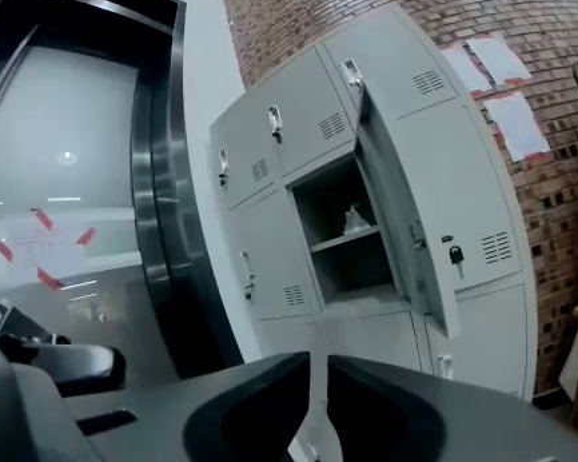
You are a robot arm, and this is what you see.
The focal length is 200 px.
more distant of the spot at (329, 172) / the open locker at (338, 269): the open locker at (338, 269)
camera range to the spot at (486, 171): 0.325 m
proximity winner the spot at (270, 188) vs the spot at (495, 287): the spot at (495, 287)
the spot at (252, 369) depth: 0.081 m
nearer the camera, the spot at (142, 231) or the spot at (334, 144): the spot at (334, 144)
